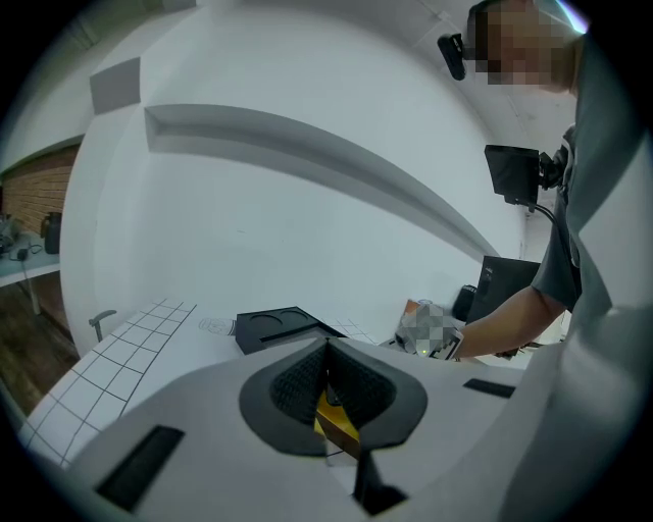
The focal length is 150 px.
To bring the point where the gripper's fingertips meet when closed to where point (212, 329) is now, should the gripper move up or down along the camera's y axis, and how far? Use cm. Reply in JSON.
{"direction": "down", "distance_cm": 14.1}

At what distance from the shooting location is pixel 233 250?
576 mm

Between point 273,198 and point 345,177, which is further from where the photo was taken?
point 345,177

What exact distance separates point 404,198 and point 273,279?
83.5cm

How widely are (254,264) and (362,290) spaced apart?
1.789 feet

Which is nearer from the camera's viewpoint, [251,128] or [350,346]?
[350,346]

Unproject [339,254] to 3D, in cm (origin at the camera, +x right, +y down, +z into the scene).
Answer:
(5.8, -3.8, 72.6)

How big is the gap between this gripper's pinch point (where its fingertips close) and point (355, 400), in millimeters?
49

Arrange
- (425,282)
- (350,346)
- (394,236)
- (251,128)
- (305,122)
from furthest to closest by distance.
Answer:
(425,282) > (394,236) > (251,128) > (305,122) > (350,346)

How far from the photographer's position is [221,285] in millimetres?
578

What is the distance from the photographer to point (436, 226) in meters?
0.930

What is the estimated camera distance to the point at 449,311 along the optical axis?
3.761ft

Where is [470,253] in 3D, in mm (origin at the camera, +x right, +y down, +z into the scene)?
(1376, -86, 1161)

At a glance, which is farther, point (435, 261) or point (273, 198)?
point (435, 261)

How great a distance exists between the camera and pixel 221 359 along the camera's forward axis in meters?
0.274

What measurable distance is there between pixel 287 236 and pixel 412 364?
0.636 metres

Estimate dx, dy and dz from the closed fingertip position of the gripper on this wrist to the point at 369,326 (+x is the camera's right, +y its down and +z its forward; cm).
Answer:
(24.6, 33.1, 75.0)

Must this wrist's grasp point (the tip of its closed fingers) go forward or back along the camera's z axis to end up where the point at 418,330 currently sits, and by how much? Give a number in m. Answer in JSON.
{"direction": "forward", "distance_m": 0.108}

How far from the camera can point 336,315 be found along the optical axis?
0.774 m

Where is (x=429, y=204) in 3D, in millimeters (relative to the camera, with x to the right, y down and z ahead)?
(641, -366, 835)

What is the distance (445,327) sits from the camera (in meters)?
0.183

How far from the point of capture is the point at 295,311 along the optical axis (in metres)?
0.464

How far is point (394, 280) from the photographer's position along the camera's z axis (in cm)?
86.2

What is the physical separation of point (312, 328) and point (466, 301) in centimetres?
141.9

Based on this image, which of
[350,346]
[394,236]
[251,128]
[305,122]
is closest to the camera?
[350,346]

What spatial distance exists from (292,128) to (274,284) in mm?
649

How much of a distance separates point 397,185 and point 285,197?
1.938ft
